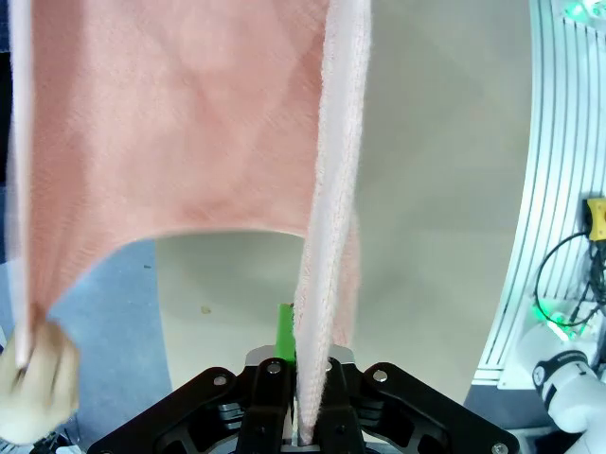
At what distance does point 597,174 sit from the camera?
51.4cm

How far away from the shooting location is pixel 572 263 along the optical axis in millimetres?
570

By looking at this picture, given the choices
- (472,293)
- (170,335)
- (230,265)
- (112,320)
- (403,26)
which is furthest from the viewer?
(112,320)

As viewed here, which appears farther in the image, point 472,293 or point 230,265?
point 230,265

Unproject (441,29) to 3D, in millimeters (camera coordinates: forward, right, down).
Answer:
(402, 199, -289)

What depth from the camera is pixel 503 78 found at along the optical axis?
40.0cm

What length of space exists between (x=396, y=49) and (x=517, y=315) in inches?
22.84

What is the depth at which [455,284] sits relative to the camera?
1.615 feet

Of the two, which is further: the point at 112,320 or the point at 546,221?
the point at 112,320

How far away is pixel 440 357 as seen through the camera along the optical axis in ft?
1.731

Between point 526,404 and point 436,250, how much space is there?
1.835 m

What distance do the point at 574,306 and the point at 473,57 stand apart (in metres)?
0.575

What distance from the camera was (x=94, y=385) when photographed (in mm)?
2067

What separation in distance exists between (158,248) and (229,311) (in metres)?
0.171

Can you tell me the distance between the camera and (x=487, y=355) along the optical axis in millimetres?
658

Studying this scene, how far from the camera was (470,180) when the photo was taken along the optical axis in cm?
45.0

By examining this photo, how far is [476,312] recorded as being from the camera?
0.496m

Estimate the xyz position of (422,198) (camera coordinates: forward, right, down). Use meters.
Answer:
(0.471, 0.173, -0.049)

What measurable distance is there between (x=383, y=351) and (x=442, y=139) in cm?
35.2

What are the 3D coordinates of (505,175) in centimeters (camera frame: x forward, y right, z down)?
(43.6, 29.6, -8.3)

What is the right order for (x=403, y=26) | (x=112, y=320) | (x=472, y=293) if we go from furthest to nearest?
(x=112, y=320), (x=472, y=293), (x=403, y=26)

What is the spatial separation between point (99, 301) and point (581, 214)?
2253mm

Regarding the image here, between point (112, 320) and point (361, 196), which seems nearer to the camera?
point (361, 196)
